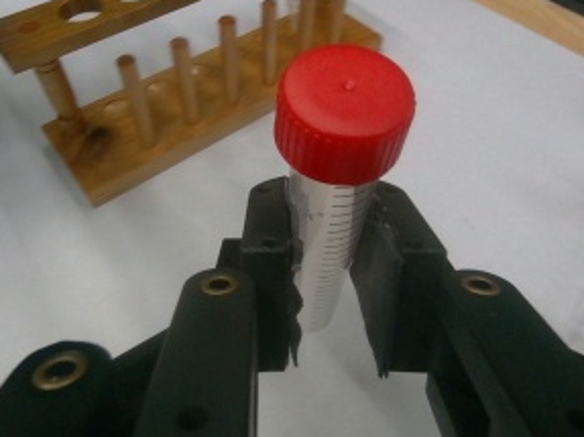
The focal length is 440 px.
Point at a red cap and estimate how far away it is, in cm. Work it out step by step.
Location: (344, 90)
Edges: (319, 180), (363, 47)
Size in the image = sqrt((363 - 319)**2 + (180 - 47)**2) = 140 px
Physical size ~ 1.8 cm
Distance from the camera = focal length * physical size / size in the image = 440 * 1.8 / 140 = 5.7 cm
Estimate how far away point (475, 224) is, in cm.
25.2
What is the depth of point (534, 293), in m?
0.23
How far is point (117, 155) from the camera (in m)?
0.26
